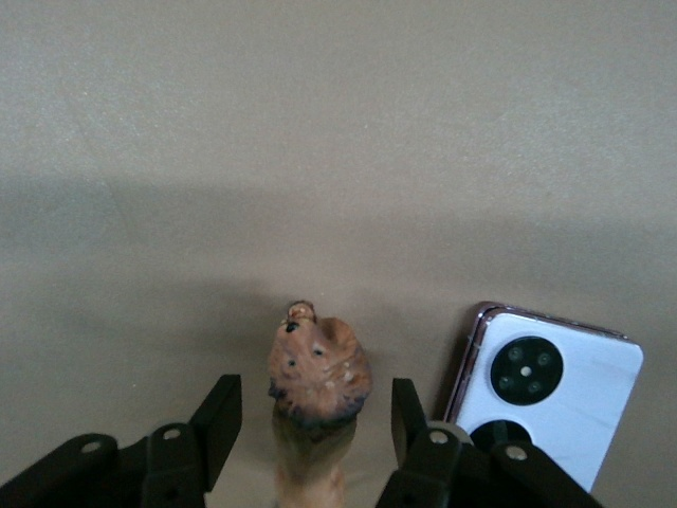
The spot at pixel (x=274, y=372) is at a depth of 0.114 m.
The spot at pixel (x=68, y=471) is at a depth of 0.096 m.
The spot at pixel (x=554, y=376) is at a depth of 0.168 m.
The spot at pixel (x=262, y=379) is at a depth of 0.186 m.
The spot at pixel (x=391, y=481) is at a depth of 0.088 m.
